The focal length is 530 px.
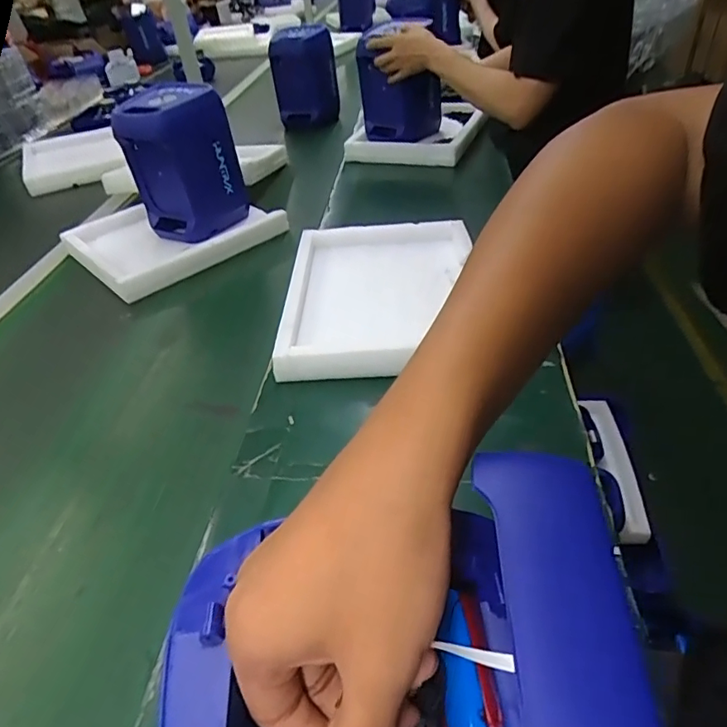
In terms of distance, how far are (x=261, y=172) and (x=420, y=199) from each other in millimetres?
386

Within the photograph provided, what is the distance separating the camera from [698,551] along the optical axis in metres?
1.305

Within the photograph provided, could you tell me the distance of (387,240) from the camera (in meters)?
0.931

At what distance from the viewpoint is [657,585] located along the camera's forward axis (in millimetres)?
1008

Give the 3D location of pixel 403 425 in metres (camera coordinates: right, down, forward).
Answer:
(0.016, 0.024, 0.205)

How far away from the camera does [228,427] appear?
2.169ft

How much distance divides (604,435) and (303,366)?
807 mm

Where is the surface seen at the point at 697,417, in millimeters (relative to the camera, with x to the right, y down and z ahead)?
(878, 142, 1388)

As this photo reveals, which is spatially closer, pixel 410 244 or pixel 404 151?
pixel 410 244

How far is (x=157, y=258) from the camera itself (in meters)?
1.058

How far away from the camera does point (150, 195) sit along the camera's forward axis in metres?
1.055

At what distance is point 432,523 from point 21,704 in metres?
0.467

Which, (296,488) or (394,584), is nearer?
(394,584)

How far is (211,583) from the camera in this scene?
0.803 feet

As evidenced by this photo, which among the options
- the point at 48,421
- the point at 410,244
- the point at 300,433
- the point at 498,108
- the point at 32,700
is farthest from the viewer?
the point at 498,108

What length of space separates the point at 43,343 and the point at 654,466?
1414mm

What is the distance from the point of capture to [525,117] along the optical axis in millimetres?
1151

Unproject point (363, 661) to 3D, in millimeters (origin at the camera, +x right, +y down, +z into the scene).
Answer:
(0, 103, 183)

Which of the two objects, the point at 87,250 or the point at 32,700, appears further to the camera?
the point at 87,250

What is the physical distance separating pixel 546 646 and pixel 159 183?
1.057m

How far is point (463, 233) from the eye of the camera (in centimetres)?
93.6

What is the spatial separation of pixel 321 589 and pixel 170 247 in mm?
1001

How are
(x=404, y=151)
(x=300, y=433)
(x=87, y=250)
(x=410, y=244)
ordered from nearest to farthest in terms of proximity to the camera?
1. (x=300, y=433)
2. (x=410, y=244)
3. (x=87, y=250)
4. (x=404, y=151)
